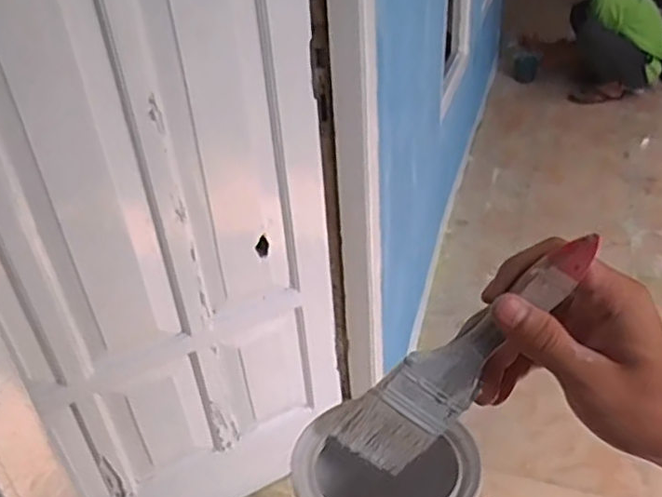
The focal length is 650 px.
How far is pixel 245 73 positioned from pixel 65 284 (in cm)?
44.4

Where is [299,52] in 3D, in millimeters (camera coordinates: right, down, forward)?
(-50, -310, 1037)

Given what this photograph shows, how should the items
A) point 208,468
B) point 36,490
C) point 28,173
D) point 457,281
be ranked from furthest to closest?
point 457,281
point 208,468
point 28,173
point 36,490

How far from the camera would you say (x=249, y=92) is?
3.417ft

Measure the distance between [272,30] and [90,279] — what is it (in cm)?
49.6

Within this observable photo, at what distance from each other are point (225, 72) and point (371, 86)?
10.38 inches

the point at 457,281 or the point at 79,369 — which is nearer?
the point at 79,369

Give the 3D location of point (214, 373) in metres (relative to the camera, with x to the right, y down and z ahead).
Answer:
(-0.235, 0.253, 1.321)

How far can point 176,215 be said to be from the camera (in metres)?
1.09

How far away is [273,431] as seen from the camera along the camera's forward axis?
149.2 cm

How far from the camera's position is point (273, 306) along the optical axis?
131.1cm

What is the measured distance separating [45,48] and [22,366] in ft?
1.74

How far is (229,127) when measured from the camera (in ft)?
3.48

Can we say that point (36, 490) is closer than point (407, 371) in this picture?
No

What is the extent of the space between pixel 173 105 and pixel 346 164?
1.148 ft

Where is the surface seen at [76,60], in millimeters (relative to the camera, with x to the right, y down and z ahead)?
(-345, -255, 891)

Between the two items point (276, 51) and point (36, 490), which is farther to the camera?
point (276, 51)

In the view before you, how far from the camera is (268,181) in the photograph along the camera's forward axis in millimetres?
1153

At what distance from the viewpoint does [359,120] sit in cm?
116.2

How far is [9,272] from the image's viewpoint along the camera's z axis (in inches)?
39.19

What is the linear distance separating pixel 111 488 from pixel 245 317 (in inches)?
17.81

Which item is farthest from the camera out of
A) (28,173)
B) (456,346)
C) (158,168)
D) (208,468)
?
(208,468)

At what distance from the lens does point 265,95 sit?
106.0 cm
